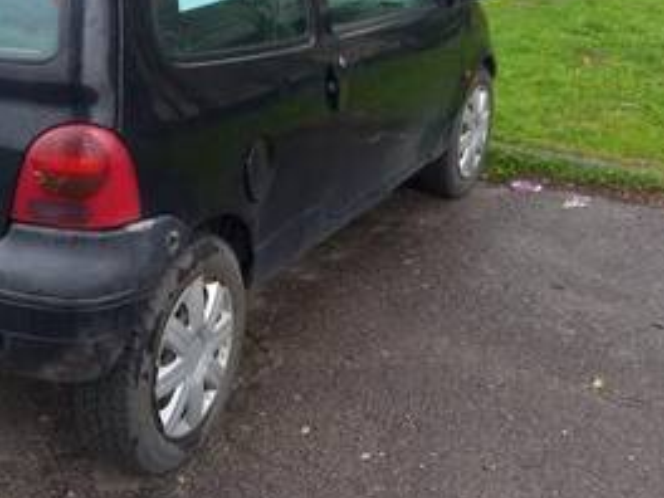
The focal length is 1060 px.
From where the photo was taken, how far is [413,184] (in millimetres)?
5289

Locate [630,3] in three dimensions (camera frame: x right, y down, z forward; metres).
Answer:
(2.83, -2.36, 10.36)

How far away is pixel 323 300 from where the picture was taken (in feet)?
13.5

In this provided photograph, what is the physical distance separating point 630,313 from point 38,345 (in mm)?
2509

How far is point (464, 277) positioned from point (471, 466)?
137 centimetres

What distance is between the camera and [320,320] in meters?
3.95

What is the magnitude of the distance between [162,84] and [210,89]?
0.70 feet

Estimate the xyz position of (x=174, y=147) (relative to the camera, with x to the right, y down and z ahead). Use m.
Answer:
(-0.40, -0.26, 2.66)

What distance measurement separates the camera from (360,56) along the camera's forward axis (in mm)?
3657

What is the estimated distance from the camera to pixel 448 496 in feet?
9.84

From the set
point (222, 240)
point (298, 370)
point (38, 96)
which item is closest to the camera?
point (38, 96)

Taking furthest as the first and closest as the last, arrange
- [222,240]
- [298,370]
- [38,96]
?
1. [298,370]
2. [222,240]
3. [38,96]

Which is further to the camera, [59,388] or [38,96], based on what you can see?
[59,388]

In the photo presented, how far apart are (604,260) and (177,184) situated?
2554mm

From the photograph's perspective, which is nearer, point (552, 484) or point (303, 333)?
point (552, 484)

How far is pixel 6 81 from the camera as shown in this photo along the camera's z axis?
242cm

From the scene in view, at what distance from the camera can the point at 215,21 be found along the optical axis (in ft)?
9.49

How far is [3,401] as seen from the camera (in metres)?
3.21

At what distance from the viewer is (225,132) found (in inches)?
113

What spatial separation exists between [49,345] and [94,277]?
0.20m

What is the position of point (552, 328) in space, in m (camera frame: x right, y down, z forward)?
(0.79, 0.28, 4.05)

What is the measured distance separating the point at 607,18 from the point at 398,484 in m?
7.32

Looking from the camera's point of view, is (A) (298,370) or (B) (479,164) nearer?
(A) (298,370)
